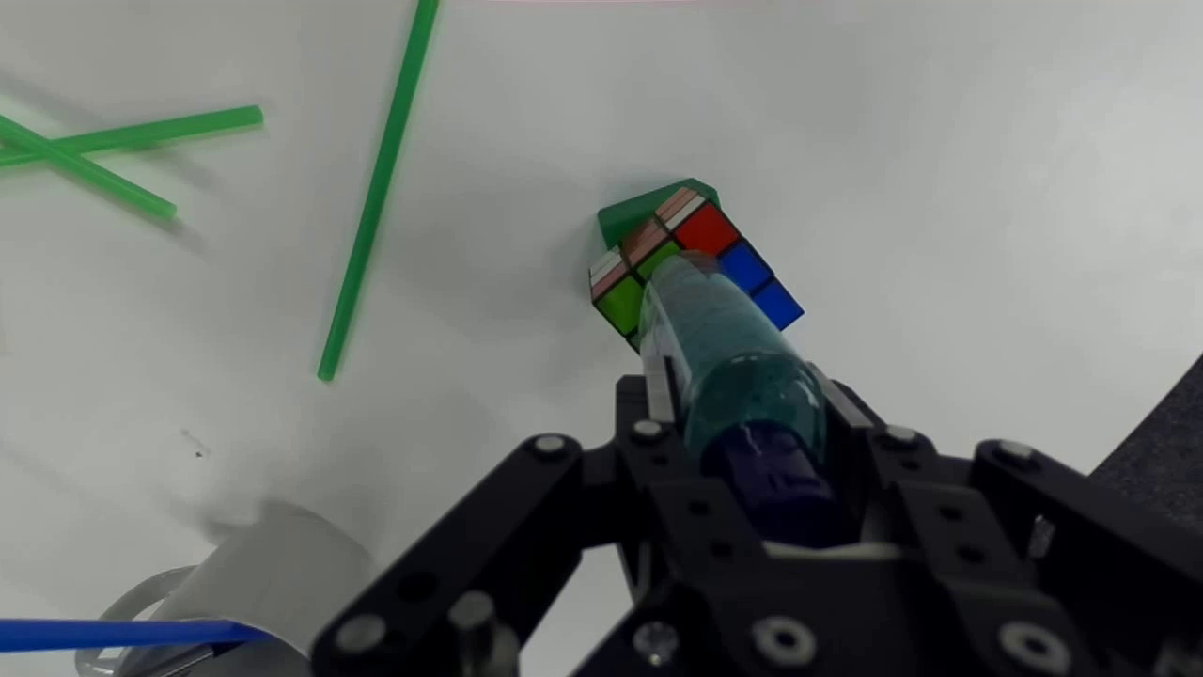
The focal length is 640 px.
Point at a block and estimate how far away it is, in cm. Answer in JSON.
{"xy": [741, 261], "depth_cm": 21.6}
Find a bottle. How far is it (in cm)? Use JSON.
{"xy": [749, 388], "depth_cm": 14.2}
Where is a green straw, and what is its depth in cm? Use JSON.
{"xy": [335, 344], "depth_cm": 33.2}
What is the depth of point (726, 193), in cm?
31.1
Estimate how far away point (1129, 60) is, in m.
0.296
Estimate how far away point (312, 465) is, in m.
0.354
